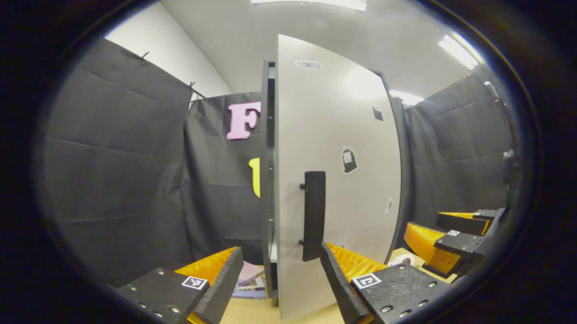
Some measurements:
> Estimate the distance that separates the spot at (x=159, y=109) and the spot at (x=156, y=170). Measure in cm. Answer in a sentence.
From the spot at (x=159, y=109) to the spot at (x=156, y=170) it is 48.4 centimeters.
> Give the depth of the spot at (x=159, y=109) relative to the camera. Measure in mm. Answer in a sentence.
Relative to the camera, the spot at (x=159, y=109) sits at a depth of 783 millimeters.
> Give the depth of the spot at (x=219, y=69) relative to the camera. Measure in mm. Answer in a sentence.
The camera sees the spot at (x=219, y=69) at a depth of 2221 millimeters.
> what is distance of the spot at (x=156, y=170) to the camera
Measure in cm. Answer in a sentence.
From the lens, the spot at (x=156, y=170) is about 76.5 centimeters away.
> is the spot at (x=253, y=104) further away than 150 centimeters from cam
no
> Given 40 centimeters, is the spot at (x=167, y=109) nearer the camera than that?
no
